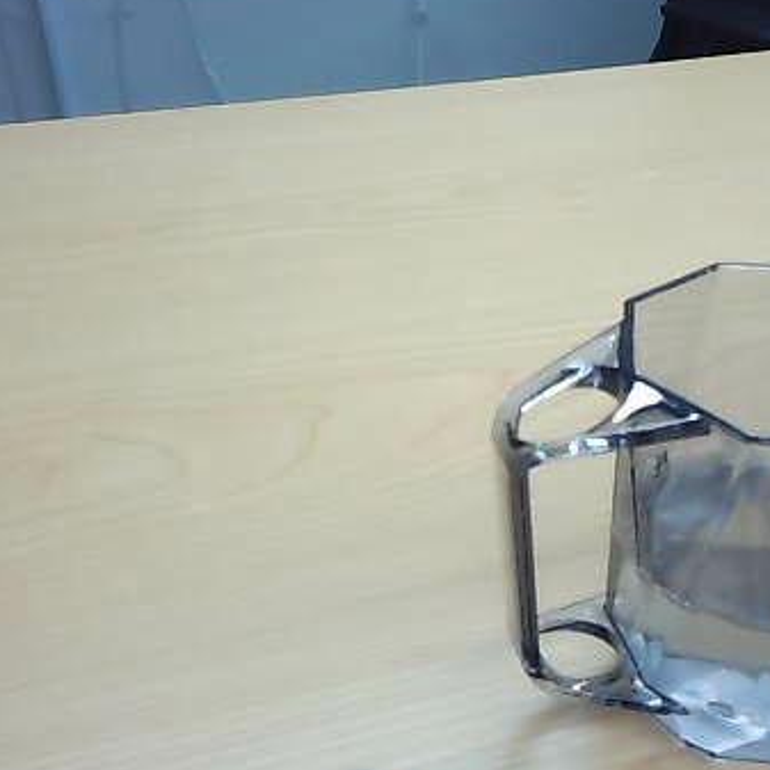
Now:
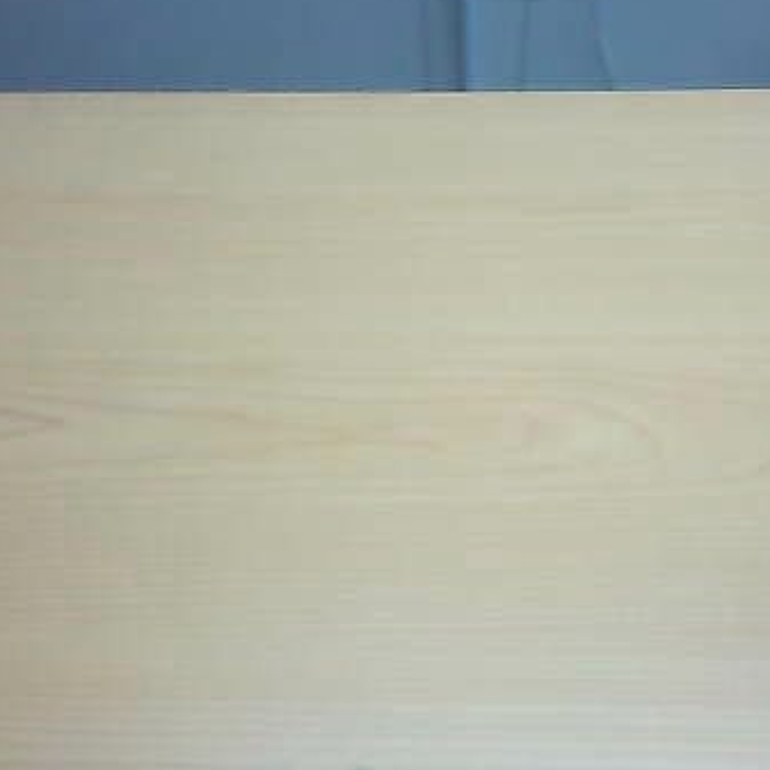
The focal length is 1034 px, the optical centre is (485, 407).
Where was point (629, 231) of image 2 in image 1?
[169, 252]
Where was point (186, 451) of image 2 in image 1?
out of view
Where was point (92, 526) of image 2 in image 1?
out of view
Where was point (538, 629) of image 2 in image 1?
[43, 680]
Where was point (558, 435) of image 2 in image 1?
[80, 473]
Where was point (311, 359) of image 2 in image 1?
out of view
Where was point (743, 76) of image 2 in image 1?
[351, 81]
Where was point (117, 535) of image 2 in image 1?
out of view
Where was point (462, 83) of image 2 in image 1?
[61, 112]
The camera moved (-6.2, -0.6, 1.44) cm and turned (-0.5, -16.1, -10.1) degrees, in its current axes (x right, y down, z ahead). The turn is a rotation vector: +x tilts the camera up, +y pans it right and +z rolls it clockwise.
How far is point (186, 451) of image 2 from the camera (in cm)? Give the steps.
Same point in image 1: out of view, so can't triangulate
Depth by eye ≈ 36.2 cm
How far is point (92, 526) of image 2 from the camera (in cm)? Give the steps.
Same point in image 1: out of view, so can't triangulate
Depth by eye ≈ 33.0 cm
